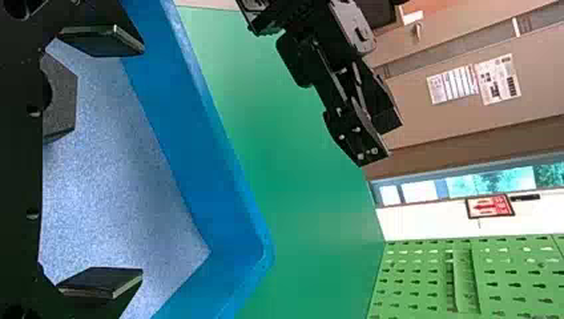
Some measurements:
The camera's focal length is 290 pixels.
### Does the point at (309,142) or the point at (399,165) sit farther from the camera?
point at (399,165)

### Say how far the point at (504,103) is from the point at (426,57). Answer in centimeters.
61.0

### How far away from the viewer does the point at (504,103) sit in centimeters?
193.2

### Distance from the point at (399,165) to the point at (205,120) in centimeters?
228.1

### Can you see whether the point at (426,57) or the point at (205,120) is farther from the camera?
point at (426,57)

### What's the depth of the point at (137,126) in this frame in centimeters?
34.7

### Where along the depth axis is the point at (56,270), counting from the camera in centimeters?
25.4

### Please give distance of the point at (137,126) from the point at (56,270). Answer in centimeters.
17.0

